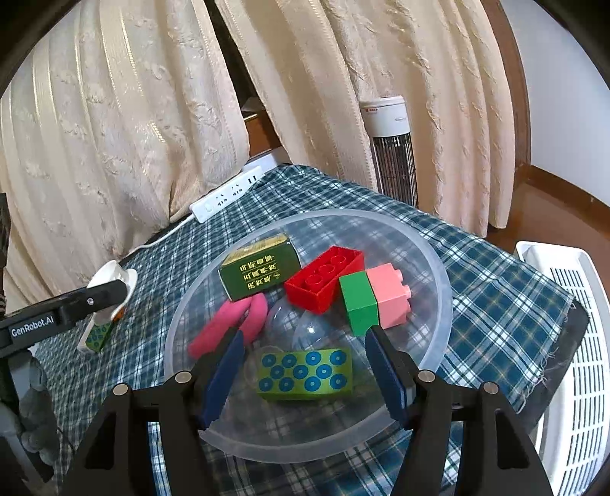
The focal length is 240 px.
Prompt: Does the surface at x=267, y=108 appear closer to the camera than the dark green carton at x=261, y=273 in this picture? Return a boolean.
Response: false

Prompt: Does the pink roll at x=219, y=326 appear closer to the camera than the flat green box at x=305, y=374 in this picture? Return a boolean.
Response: false

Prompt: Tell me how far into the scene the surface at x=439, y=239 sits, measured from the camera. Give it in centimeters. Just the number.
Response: 19.5

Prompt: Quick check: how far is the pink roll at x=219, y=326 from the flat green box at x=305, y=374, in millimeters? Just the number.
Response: 88

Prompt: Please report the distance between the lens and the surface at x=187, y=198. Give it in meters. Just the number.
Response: 0.496

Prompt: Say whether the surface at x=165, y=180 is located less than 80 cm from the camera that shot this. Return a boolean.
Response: true

